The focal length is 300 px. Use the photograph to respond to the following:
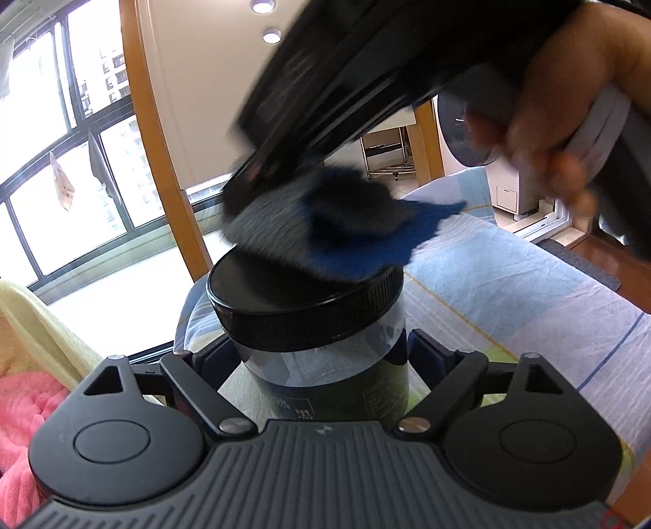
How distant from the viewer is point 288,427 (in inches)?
2.42

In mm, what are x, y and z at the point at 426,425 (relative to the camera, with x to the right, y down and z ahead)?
(23, 37, 61)

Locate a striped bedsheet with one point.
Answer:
(508,302)

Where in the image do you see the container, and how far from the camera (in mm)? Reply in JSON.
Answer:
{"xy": [321, 358], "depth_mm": 101}

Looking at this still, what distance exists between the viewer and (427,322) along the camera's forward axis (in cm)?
25.2

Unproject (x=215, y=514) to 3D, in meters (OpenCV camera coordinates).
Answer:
(-0.018, 0.041, 0.035)

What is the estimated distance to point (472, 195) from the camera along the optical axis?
400 mm

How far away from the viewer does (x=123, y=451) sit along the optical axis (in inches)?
1.72

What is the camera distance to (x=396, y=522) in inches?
1.38

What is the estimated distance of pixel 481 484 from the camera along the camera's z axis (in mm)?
39

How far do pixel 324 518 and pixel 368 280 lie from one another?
0.244 ft

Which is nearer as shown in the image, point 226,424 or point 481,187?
point 226,424

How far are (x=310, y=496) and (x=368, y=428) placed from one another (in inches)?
0.91

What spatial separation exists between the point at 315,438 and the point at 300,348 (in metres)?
0.04

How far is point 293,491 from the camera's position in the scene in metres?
0.04

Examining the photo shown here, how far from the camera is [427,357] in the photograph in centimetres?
11.4

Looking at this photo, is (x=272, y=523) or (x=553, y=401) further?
(x=553, y=401)

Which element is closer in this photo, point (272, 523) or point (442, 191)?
point (272, 523)

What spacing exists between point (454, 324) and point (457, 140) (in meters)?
1.41
